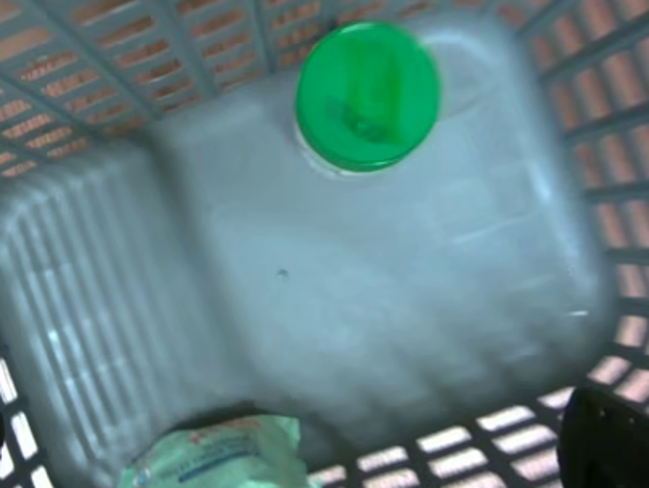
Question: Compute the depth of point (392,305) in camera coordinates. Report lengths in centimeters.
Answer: 33.2

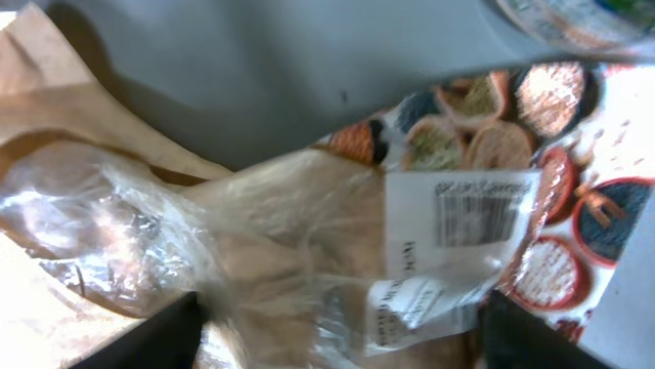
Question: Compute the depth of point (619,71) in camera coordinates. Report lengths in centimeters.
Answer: 8.0

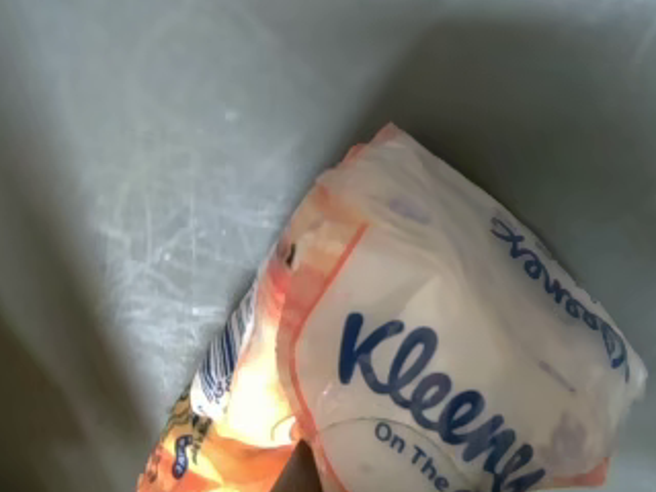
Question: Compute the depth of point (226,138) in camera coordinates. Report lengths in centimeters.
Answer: 8.8

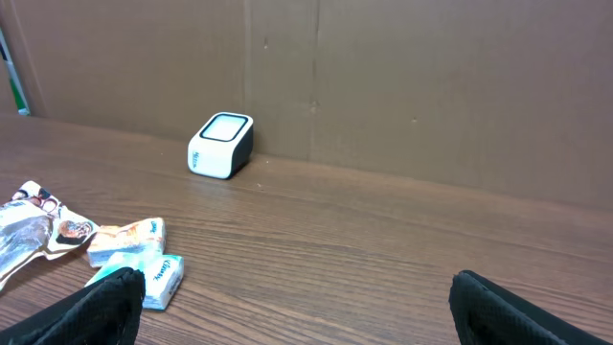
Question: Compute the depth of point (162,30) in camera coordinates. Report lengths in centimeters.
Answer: 64.6

